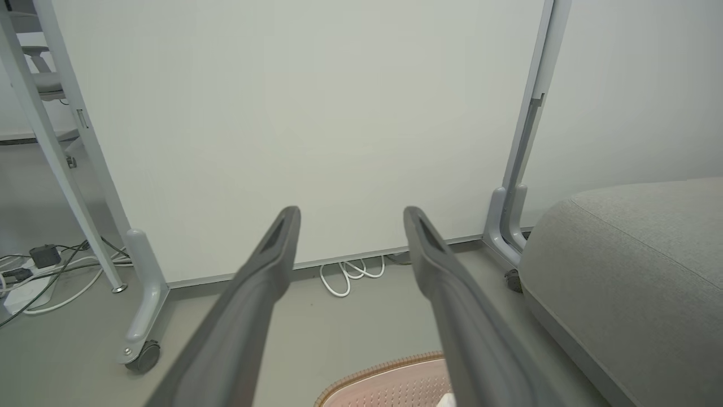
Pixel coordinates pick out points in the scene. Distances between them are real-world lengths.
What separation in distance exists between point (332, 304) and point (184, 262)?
1.258 ft

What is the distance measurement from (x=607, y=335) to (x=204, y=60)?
848 mm

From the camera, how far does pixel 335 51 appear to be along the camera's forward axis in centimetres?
55.0

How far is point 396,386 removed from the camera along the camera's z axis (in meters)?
0.442

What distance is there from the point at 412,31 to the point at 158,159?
1.922 feet

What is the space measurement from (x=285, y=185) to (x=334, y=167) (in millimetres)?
120

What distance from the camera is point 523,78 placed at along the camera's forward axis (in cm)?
67.0

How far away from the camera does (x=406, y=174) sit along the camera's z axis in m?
0.711

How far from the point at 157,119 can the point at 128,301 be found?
54.2cm

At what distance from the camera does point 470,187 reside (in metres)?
0.779

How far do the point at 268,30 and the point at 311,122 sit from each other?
0.613 ft

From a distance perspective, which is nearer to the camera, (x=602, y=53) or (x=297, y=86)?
(x=297, y=86)

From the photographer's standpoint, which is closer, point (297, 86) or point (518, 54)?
point (297, 86)

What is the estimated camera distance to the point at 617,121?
2.613 ft

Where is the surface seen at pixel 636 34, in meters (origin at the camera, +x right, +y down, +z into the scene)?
(0.729, -0.421, 0.681)

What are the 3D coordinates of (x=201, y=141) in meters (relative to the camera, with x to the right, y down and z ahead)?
(-0.325, -0.110, 0.564)

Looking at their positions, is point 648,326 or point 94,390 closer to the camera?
point 648,326

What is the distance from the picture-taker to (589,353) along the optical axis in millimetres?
464

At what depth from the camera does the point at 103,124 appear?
1.669ft

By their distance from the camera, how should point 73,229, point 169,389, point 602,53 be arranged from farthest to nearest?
point 73,229
point 602,53
point 169,389

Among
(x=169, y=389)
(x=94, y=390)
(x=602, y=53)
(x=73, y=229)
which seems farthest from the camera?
(x=73, y=229)

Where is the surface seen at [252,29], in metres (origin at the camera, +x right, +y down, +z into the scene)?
(-0.197, -0.304, 0.502)

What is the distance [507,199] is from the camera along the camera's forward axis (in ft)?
2.768
